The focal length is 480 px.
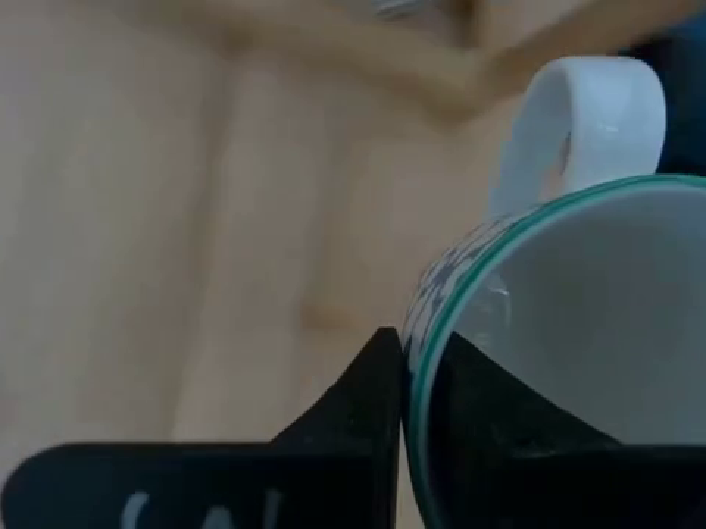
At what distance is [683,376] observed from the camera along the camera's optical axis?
4.54 inches

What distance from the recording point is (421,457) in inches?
3.10

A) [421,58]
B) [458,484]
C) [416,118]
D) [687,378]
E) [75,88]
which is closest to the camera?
[458,484]

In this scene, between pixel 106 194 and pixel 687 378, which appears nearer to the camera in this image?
pixel 687 378

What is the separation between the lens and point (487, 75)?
23.2 cm

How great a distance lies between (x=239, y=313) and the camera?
0.227 m

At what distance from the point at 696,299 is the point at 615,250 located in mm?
21

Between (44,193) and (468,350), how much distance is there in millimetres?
192

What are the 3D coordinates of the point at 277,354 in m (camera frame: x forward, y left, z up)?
(0.234, 0.037, -0.044)

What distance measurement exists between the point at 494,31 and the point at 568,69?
17.0 cm

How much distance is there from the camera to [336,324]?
24.3 cm

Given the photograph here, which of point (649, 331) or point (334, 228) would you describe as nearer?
point (649, 331)

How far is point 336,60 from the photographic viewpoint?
232 millimetres

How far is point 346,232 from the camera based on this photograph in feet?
0.797

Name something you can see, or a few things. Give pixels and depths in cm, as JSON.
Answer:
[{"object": "teal-rimmed patterned mug", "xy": [606, 324], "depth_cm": 13.0}]

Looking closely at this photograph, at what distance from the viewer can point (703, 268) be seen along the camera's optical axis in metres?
0.101

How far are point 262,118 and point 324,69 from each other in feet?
0.131

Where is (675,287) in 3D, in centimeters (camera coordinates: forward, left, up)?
(11.0, -7.8, -0.6)
